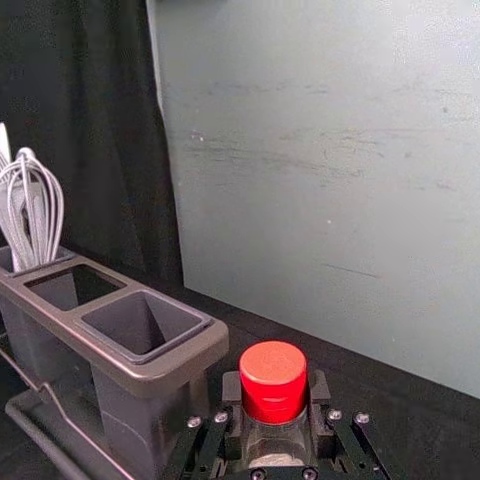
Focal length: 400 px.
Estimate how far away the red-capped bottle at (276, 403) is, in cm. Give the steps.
Real size ≈ 2.3 cm
Endpoints: (243, 405), (306, 402)
Size in pixels = √((306 - 243)² + (405 - 402)²) = 63 px
Distance from the camera = focal length × real size / size in pixels = 400 × 2.3 / 63 = 14.6 cm
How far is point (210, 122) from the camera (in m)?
0.86
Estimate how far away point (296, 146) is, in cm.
74.8
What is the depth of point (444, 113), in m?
0.58
